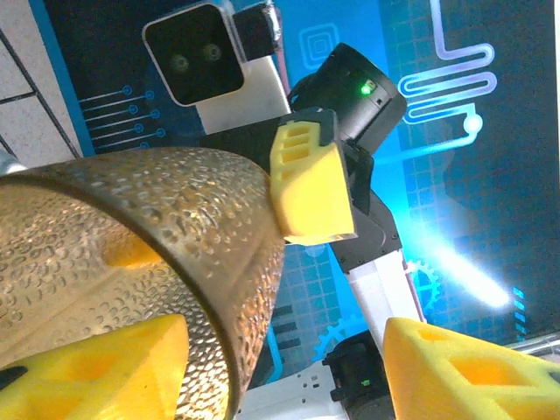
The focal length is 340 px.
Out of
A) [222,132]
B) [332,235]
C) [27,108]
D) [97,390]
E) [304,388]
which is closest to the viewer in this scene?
[97,390]

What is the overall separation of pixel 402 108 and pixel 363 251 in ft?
0.387

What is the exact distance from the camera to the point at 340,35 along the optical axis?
650 mm

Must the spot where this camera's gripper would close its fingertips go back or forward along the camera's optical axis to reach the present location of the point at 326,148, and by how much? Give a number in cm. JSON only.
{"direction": "forward", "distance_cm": 2.7}

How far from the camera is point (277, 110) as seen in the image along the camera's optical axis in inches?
7.55

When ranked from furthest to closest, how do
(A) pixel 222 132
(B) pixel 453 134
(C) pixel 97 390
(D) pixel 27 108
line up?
(B) pixel 453 134 > (D) pixel 27 108 > (A) pixel 222 132 > (C) pixel 97 390

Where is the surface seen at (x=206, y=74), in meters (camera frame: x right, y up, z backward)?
(-0.038, 0.069, -0.174)

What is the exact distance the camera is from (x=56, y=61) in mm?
621

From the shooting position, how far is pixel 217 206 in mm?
75

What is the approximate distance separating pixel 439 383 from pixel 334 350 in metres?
0.414

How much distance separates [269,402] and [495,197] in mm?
629

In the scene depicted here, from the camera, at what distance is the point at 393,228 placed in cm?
28.8

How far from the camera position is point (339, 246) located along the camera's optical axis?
283 mm

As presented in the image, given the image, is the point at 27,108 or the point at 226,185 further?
the point at 27,108

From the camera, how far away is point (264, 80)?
0.181 m

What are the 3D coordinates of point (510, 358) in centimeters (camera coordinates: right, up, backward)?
(4.6, -3.0, -6.7)

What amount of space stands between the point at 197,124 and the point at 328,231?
609mm

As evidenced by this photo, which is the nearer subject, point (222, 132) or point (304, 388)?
point (222, 132)

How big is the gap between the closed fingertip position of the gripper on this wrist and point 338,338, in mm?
761

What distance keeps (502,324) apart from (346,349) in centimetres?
59.4

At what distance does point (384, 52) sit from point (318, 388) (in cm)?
60.1

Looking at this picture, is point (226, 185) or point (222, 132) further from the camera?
point (222, 132)

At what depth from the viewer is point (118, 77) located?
2.121ft

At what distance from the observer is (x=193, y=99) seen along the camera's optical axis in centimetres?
18.2

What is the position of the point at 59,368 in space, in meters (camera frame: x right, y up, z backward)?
(-0.042, -0.031, -0.065)

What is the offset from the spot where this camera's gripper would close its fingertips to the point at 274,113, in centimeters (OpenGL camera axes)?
(-0.4, 8.8, -9.9)

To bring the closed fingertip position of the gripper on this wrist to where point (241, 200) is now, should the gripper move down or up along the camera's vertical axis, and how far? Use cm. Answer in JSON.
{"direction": "up", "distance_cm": 3.6}
